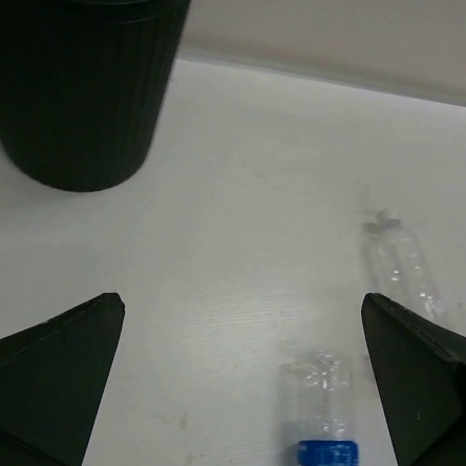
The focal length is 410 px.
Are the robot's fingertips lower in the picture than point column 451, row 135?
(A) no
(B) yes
B
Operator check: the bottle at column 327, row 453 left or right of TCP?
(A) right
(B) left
A
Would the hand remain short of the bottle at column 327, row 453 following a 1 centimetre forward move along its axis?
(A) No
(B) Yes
B
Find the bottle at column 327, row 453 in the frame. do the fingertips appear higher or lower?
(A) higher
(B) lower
A
